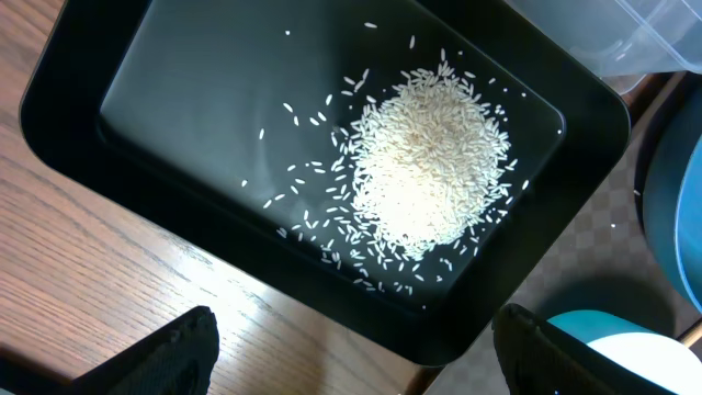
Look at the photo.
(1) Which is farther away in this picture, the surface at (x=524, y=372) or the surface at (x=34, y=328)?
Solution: The surface at (x=34, y=328), by depth.
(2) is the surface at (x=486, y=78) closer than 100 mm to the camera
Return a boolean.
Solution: false
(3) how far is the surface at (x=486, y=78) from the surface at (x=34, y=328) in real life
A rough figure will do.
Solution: Approximately 339 mm.
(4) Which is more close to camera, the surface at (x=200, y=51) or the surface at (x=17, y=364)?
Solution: Pretty sure it's the surface at (x=200, y=51).
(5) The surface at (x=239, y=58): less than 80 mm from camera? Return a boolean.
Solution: false
